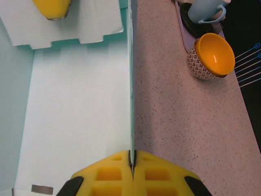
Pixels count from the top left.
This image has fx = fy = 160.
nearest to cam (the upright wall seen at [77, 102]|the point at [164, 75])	The upright wall seen at [77, 102].
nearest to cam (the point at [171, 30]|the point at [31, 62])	The point at [31, 62].
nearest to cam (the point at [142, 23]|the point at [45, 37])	The point at [45, 37].
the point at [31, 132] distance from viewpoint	12.6 cm.
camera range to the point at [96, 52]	13.6 cm.
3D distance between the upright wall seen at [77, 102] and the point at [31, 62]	5.7 cm.
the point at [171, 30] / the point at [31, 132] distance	45.9 cm.
